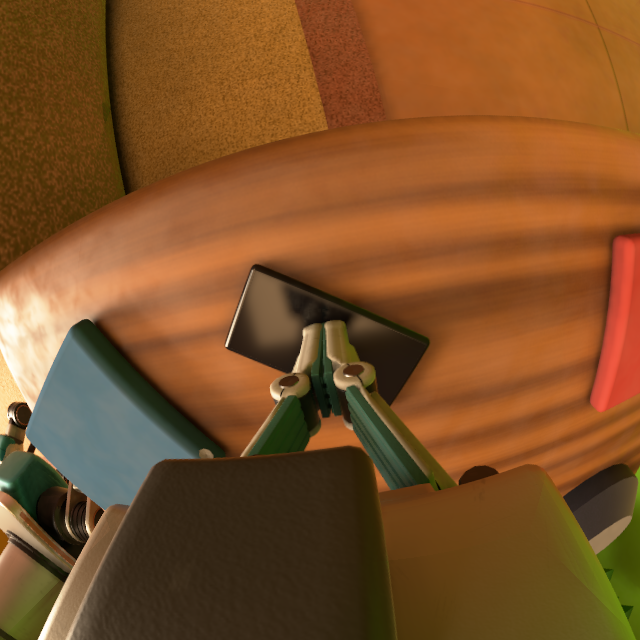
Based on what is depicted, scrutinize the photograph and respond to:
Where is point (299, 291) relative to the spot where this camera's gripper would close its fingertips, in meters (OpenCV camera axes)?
(-0.016, -0.034, 0.004)

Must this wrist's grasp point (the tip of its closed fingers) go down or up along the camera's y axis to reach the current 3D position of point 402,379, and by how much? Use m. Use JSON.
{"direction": "down", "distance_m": 0.021}

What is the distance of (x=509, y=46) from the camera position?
43.7 cm

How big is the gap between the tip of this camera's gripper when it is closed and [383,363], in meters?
0.041

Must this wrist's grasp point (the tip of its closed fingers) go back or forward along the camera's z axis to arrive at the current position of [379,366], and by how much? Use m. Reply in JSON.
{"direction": "forward", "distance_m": 0.020}

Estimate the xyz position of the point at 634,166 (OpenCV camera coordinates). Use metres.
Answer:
(0.254, -0.124, 0.135)

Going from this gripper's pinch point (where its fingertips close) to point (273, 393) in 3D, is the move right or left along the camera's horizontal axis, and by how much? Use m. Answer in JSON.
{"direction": "left", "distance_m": 0.023}

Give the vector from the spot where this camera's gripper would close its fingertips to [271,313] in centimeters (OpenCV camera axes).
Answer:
(-3.3, -2.2, 0.9)

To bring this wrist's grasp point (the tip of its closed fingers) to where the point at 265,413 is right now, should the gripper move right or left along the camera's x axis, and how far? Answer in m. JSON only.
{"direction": "left", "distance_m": 0.044}

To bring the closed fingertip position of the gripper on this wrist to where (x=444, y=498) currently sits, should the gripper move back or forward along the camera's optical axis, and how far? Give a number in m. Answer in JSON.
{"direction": "back", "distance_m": 0.128}

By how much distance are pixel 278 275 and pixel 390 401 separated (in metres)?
0.111

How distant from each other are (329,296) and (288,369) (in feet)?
0.177

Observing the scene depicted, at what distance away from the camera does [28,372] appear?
219 mm

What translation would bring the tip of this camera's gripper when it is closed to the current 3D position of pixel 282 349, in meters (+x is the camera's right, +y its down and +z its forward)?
(-0.027, 0.000, 0.017)

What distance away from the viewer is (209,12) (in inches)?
16.43

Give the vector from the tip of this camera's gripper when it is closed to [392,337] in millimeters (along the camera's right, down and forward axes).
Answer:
(40, -7, 13)

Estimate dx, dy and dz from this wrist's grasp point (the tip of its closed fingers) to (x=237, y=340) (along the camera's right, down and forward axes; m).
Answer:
(-0.055, -0.005, 0.016)

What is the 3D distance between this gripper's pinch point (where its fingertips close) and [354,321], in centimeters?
2.5

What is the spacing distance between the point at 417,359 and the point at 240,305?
11.4 centimetres

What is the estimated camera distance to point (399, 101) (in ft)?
1.717
